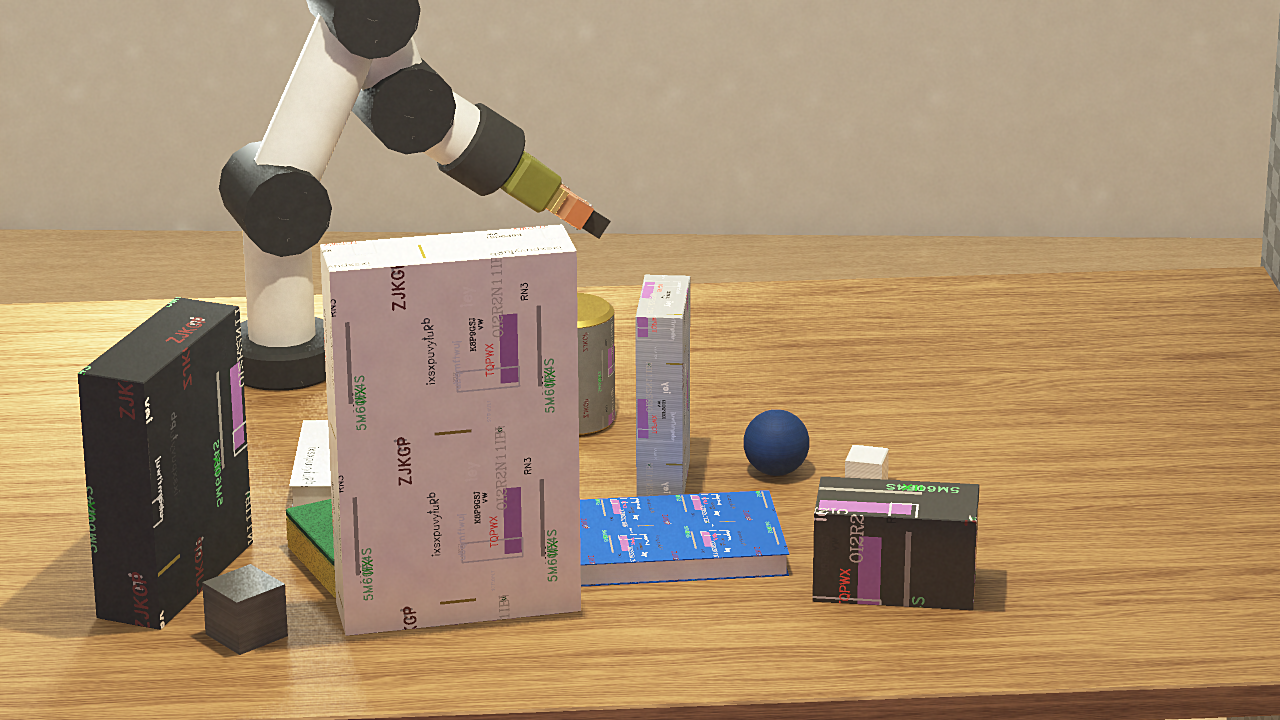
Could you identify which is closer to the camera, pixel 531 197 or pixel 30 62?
pixel 531 197

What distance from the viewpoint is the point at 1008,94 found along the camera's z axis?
582.2cm

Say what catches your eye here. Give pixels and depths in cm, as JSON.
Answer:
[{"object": "book", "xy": [680, 538], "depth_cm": 272.6}, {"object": "box", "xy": [166, 461], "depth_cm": 259.6}]

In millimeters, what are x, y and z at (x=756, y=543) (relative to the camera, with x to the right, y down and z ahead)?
(94, 148, 2717)

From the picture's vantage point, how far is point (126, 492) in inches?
101.89

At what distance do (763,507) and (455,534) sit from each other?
301mm

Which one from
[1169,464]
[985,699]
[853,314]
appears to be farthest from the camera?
[853,314]

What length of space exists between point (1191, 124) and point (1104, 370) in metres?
2.84

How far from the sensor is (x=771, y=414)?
285.9 cm

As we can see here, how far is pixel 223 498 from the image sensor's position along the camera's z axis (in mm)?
2701

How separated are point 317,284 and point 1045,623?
10.633 ft

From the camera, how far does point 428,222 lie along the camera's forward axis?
5950 millimetres

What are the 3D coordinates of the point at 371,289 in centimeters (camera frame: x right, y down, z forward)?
(-20.0, -5.3, 250.7)

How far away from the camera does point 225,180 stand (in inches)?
119.25

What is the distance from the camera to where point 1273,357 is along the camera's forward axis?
122.26 inches

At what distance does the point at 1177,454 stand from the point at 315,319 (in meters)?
0.80

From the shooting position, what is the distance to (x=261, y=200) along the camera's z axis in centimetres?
297.1

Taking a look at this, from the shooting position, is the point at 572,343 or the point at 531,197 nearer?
the point at 572,343
